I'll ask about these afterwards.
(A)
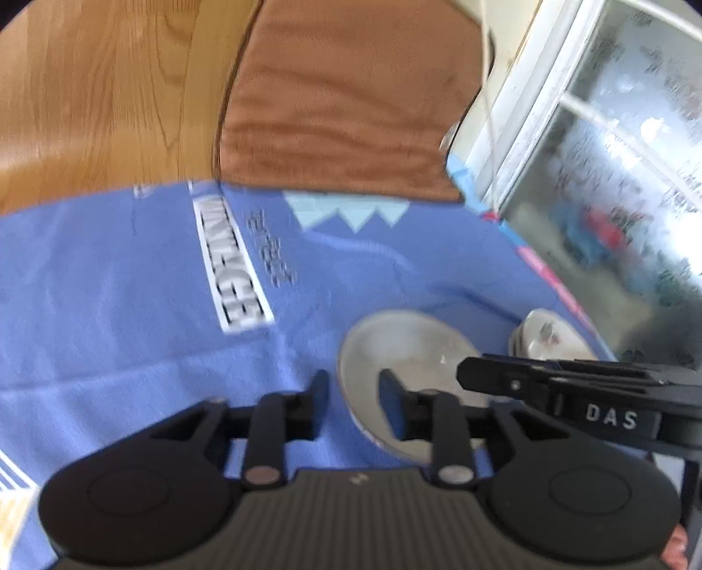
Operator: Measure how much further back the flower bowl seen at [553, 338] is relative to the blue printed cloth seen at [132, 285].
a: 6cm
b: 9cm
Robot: a
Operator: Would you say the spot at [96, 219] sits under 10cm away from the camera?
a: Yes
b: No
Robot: b
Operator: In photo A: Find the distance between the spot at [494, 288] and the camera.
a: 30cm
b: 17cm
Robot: a
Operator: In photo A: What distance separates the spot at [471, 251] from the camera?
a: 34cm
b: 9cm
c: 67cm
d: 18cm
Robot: a
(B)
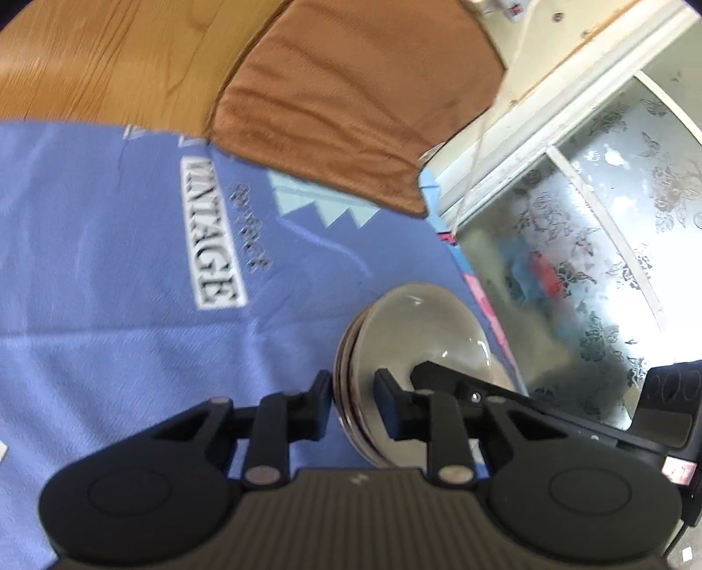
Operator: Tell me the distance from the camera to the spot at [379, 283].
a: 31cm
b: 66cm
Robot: a
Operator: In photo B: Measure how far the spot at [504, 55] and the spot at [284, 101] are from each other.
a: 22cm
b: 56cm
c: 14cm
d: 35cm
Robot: d
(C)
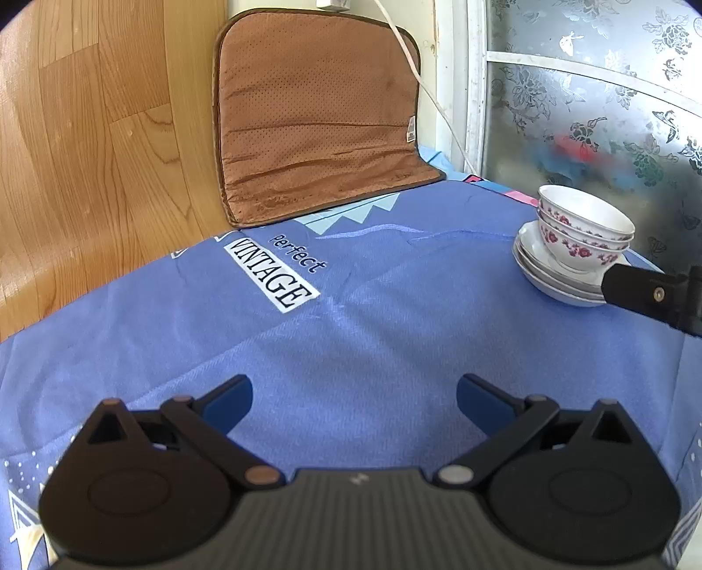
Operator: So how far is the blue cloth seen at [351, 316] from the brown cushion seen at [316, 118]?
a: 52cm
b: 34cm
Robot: b
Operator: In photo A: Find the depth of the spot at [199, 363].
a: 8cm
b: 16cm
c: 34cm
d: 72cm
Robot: b
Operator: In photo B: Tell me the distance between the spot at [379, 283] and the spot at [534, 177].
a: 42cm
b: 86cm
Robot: a
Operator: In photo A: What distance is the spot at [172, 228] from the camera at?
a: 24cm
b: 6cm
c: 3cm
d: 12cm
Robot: a
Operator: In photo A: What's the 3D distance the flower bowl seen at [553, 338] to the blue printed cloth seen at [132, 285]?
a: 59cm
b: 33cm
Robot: b
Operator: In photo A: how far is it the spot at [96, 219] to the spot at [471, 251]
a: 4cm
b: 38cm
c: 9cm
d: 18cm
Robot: b
